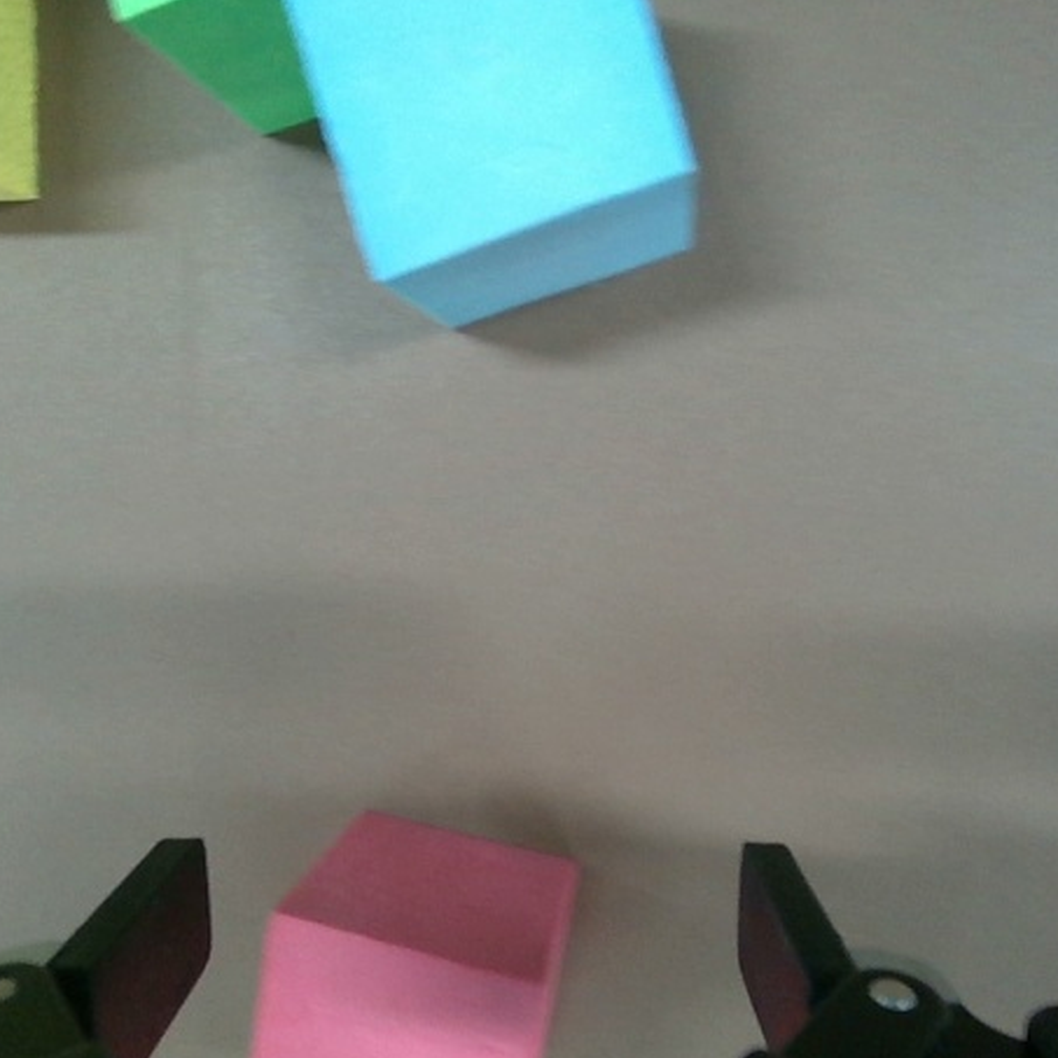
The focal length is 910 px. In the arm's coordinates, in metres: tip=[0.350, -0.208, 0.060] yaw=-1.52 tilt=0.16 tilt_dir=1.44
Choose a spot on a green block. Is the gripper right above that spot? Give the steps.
Green block: at (230, 36)
Going straight down, the gripper lands at: (533, 783)
Gap right in the image ~ -0.051 m
Gap up in the image ~ 0.169 m
Image right, in the arm's axes = (cos(yaw), sin(yaw)) = (cos(-1.52), sin(-1.52)) = (0.051, -0.999)
Image up, in the arm's axes = (-sin(yaw), cos(yaw)) = (0.999, 0.051)
Move = gap right * image right + gap up * image up = -0.051 * (0.051, -0.999) + 0.169 * (0.999, 0.051) = (0.166, 0.060) m
New position = tip + move = (0.350, -0.208) + (0.166, 0.060) = (0.516, -0.148) m
Distance to move = sqrt(0.166**2 + 0.060**2) = 0.177 m
Lined up (within 0.02 m)? 0.177 >= 0.02, so no
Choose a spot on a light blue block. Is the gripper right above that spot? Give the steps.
Light blue block: at (505, 122)
Going straight down, the gripper lands at: (533, 783)
Gap right in the image ~ 0.008 m (measured in the arm's xy plane; from this camera angle, the point appears left of the landing spot)
Gap up in the image ~ 0.140 m
Image right, in the arm's axes = (cos(yaw), sin(yaw)) = (cos(-1.52), sin(-1.52)) = (0.051, -0.999)
Image up, in the arm's axes = (-sin(yaw), cos(yaw)) = (0.999, 0.051)
Move = gap right * image right + gap up * image up = 0.008 * (0.051, -0.999) + 0.140 * (0.999, 0.051) = (0.140, -0.001) m
New position = tip + move = (0.350, -0.208) + (0.140, -0.001) = (0.490, -0.209) m
Distance to move = sqrt(0.140**2 + (-0.001)**2) = 0.140 m
Lined up (within 0.02 m)? 0.140 >= 0.02, so no
